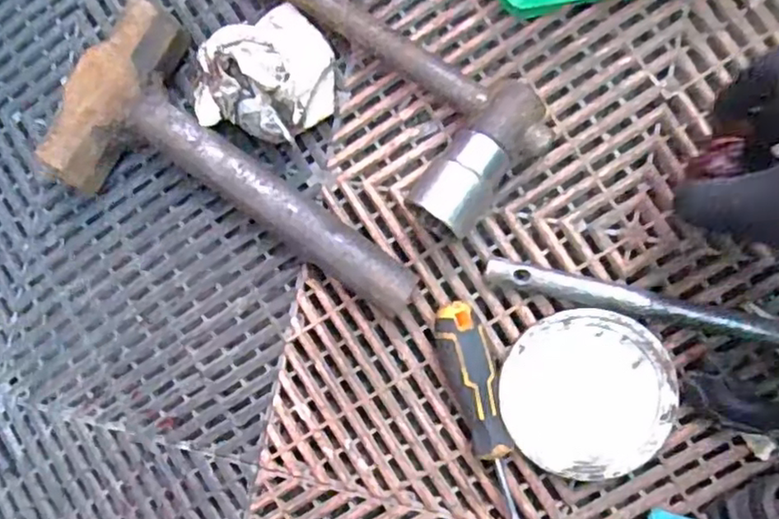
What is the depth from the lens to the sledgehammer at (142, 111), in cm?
42.7
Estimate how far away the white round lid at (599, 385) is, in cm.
41.0
